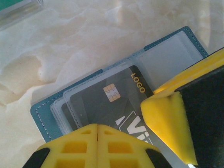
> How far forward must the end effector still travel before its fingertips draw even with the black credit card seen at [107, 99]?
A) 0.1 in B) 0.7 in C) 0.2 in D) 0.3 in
B
